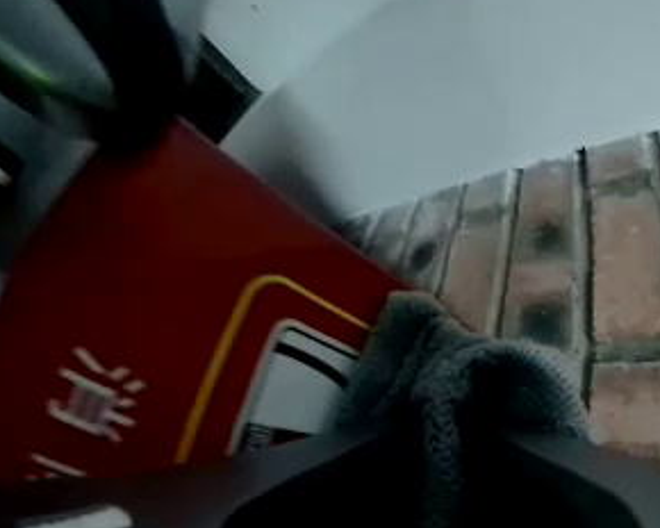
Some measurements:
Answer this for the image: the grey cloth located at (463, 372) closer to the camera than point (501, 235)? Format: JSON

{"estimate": true}

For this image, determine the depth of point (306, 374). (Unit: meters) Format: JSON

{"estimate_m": 0.092}

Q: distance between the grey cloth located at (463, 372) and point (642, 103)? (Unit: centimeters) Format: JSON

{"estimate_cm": 25.0}

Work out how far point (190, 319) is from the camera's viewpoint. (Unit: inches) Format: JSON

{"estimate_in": 3.1}

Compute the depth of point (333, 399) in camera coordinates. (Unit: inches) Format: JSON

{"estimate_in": 4.0}

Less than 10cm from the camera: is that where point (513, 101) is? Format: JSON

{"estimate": false}

